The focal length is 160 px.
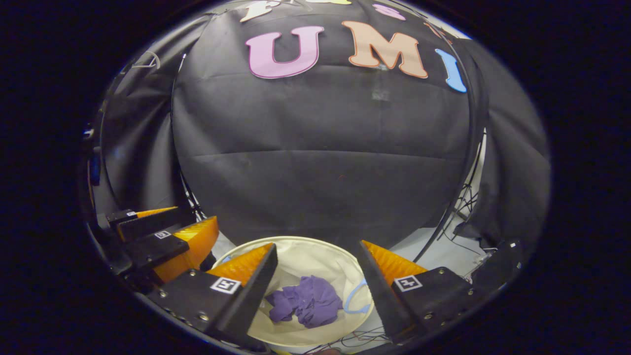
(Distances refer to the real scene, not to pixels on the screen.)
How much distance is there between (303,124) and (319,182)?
23.4cm

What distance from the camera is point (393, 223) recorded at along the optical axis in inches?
26.48

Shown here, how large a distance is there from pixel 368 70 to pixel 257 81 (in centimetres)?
38.1

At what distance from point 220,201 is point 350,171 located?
1.768 feet

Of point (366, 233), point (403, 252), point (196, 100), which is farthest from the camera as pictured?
point (403, 252)

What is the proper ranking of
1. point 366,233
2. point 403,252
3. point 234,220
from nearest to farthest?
point 234,220 → point 366,233 → point 403,252

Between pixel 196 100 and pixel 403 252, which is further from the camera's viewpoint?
pixel 403 252

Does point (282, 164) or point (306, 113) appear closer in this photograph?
point (306, 113)

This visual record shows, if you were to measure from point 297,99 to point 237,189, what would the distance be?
42.0 cm

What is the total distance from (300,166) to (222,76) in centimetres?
49.8

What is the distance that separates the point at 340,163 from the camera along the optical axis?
20.85 inches

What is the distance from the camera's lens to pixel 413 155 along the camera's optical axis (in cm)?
51.4

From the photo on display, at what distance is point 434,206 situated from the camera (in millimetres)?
638

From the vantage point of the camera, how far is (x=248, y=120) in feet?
1.483

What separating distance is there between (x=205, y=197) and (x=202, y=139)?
286 mm

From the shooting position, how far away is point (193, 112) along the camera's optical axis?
1.319 ft

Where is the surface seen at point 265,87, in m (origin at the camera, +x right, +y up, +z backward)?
(-0.167, 0.351, -0.412)

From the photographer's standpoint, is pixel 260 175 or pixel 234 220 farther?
pixel 234 220

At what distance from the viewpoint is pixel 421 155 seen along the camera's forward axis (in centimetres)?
51.1

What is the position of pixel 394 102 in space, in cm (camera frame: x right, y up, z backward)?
(26.9, 31.1, -43.6)

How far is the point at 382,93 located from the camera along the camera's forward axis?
0.425m

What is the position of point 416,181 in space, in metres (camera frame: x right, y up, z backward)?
(0.416, 0.000, -0.566)

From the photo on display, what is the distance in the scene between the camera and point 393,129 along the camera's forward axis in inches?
18.84
